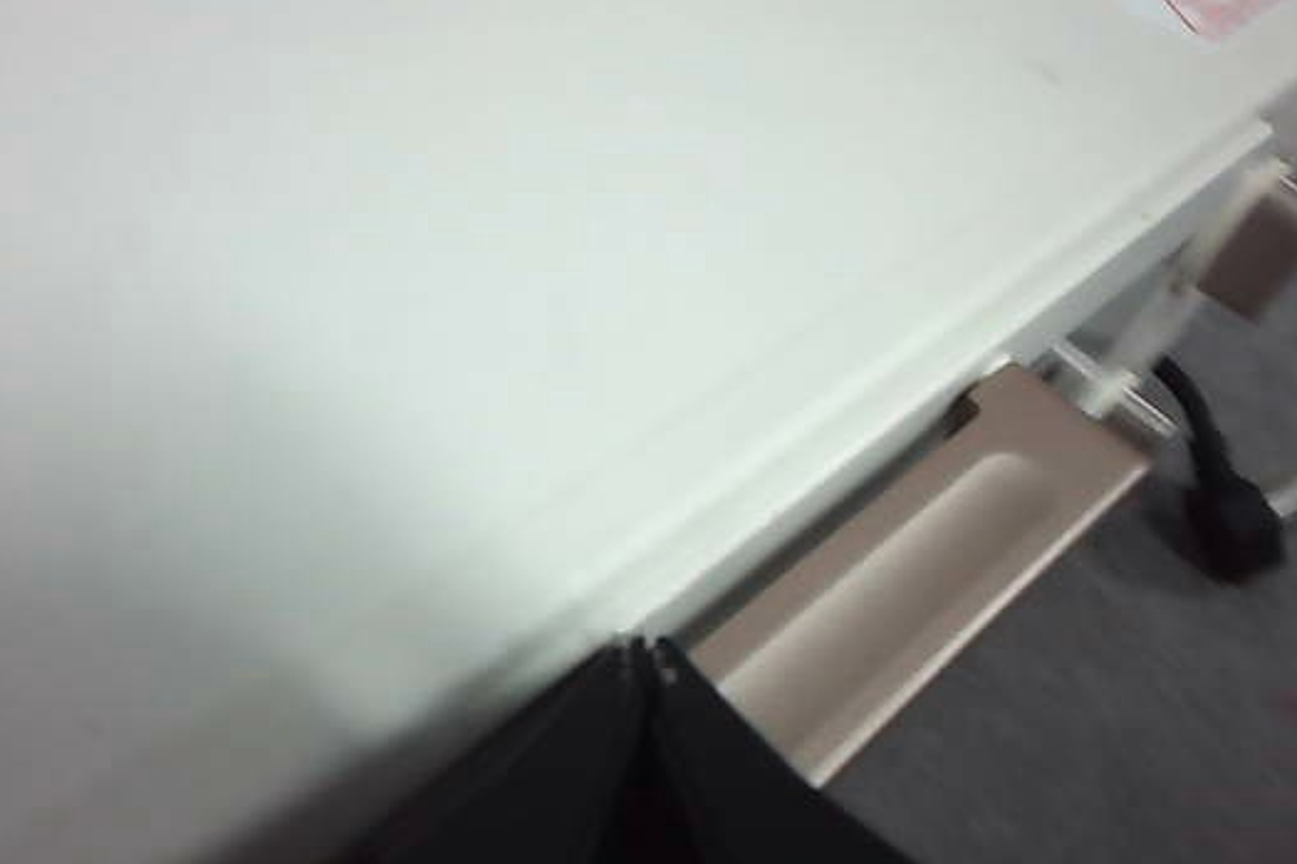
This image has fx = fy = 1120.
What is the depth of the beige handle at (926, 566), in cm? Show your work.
Real size ≈ 2.3 cm
Edge pixels: (868, 506), (983, 625)
Apparent size = √((983 − 868)² + (625 − 506)²) = 165 px
Depth = focal length × real size ÷ apparent size = 1120 × 2.3 ÷ 165 = 15.6 cm
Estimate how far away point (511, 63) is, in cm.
19.4
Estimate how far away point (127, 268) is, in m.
0.159
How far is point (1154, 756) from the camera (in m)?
0.351
